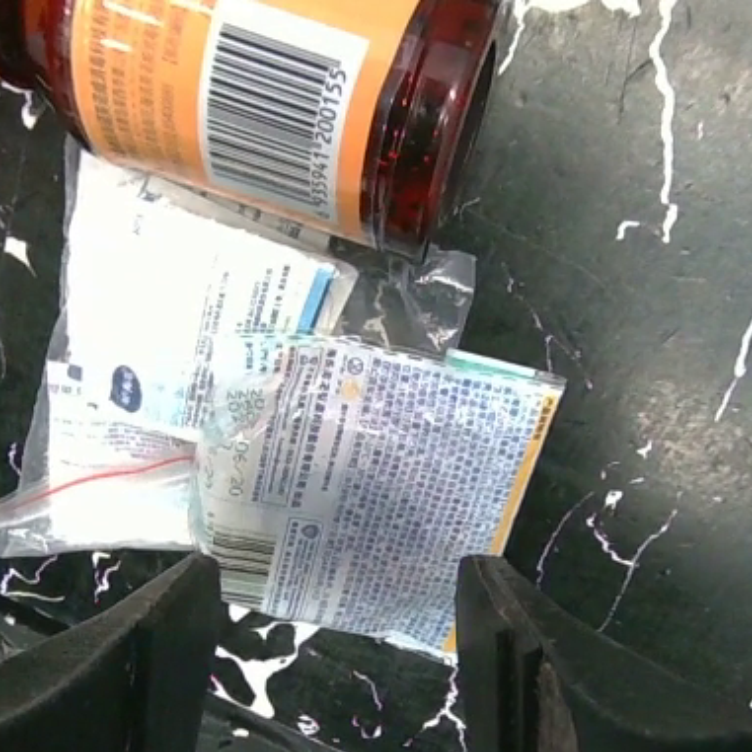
Moving forward 0.58 inches along where it's aimed, does the hand stay short of the amber pill bottle? (yes/no)
Answer: Yes.
